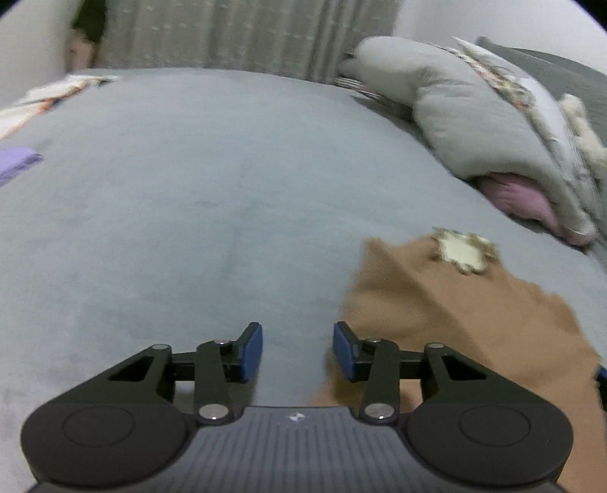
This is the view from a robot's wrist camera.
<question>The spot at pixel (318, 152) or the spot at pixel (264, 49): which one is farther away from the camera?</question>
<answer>The spot at pixel (264, 49)</answer>
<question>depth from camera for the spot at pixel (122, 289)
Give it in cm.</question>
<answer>16.1 cm</answer>
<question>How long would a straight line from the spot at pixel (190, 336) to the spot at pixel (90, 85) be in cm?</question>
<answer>105.5 cm</answer>
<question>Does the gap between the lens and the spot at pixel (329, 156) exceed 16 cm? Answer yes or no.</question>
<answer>Yes</answer>
